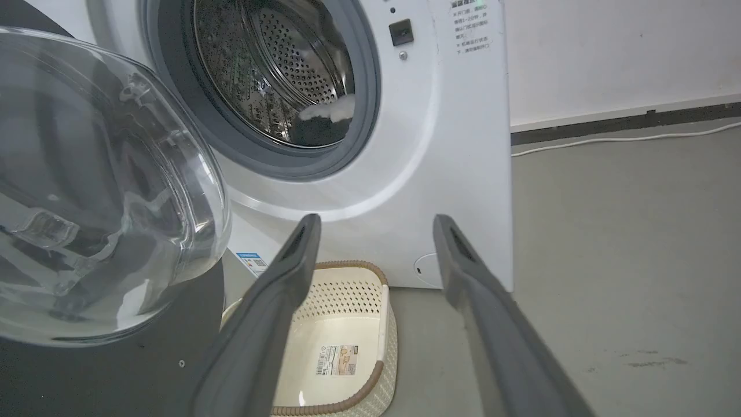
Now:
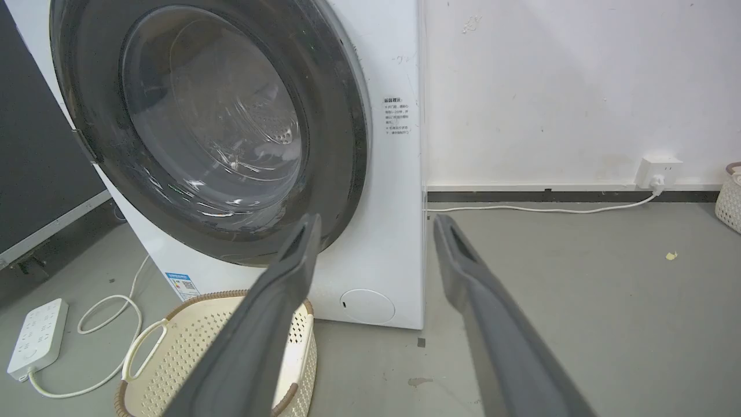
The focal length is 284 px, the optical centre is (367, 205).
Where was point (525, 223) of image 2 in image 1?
[625, 156]
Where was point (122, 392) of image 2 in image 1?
hidden
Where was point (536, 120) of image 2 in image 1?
[633, 23]
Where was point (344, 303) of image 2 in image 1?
[418, 269]
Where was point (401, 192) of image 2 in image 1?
[482, 131]
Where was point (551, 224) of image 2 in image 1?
[659, 154]
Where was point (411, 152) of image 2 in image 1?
[494, 72]
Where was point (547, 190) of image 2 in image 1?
[650, 112]
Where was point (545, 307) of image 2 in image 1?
[666, 256]
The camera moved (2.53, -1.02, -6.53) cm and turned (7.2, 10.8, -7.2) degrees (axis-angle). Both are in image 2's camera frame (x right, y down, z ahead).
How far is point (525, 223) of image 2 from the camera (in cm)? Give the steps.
Match in image 1: (625, 156)
Lens distortion: too large to triangulate
Depth by eye ≈ 88.1 cm
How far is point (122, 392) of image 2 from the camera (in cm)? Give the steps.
Match in image 1: hidden, so can't triangulate
Depth by eye ≈ 41.8 cm
